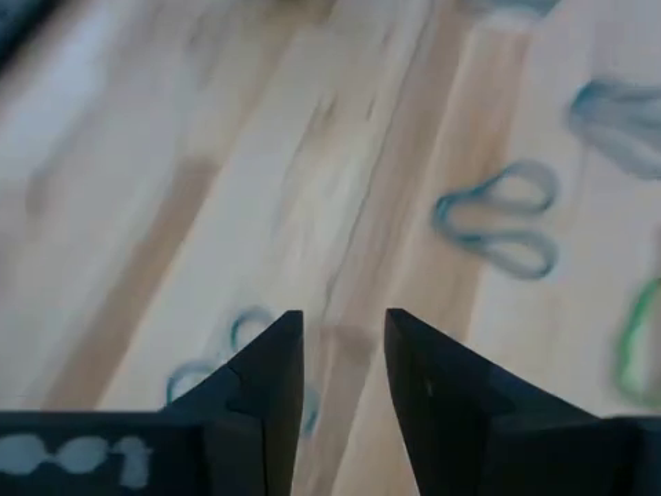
Question: How far apart, point to point, are the spot at (225,284) and the spot at (354,335)?
[A] 0.039 m [B] 0.348 m [C] 0.081 m [D] 0.168 m
Answer: C

Question: Is the camera closer to the spot at (616,385) than to the spot at (453,365)?
[A] Yes [B] No
Answer: B

Question: The spot at (606,142) and the spot at (373,317): which is further from the camera?
[A] the spot at (373,317) [B] the spot at (606,142)
Answer: B

Question: Please report the distance between the lens and the spot at (225,284).
[A] 0.430 m [B] 0.260 m
Answer: B

Question: Depth of the spot at (543,302) from the viewer?
[A] 0.246 m [B] 0.112 m
Answer: A

